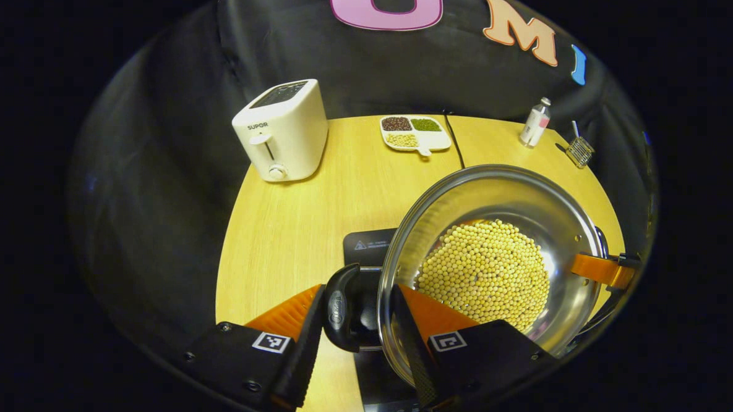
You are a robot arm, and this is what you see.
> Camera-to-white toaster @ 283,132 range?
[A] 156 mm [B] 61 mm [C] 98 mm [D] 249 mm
D
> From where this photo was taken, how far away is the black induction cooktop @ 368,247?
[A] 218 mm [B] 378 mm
A
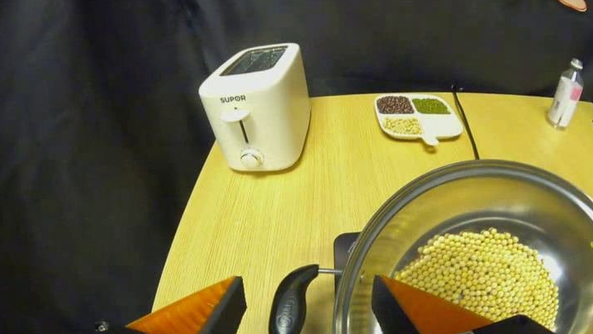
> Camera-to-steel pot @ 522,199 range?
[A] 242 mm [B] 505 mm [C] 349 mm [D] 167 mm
D
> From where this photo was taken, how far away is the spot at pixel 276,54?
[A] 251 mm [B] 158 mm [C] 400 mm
C
